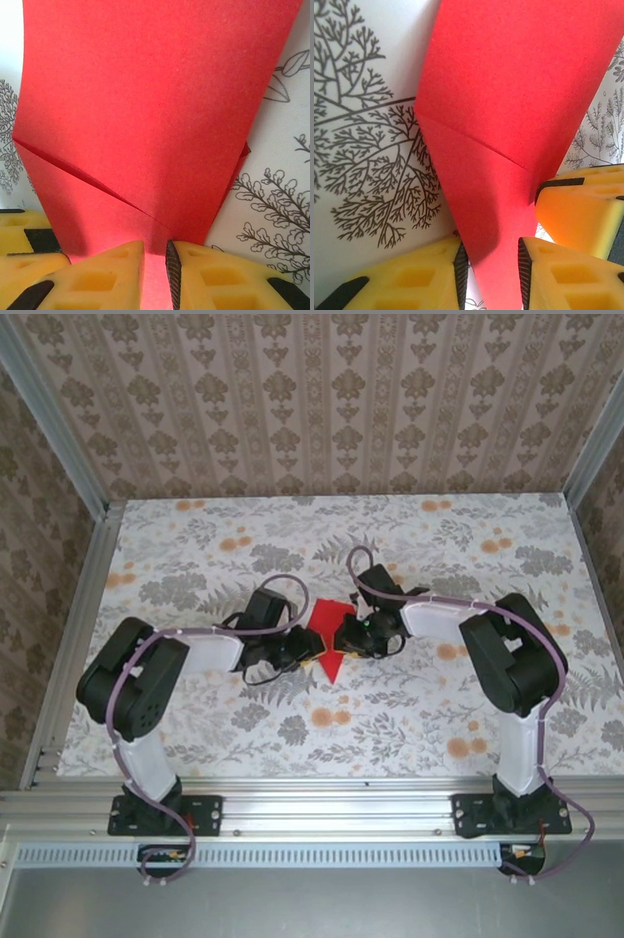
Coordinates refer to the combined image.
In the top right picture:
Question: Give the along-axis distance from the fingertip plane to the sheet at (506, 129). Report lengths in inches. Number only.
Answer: 0.9

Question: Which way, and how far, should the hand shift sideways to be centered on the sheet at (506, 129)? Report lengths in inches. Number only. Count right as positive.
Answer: 0.2

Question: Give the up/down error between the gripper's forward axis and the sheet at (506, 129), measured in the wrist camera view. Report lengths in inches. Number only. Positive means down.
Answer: -1.5

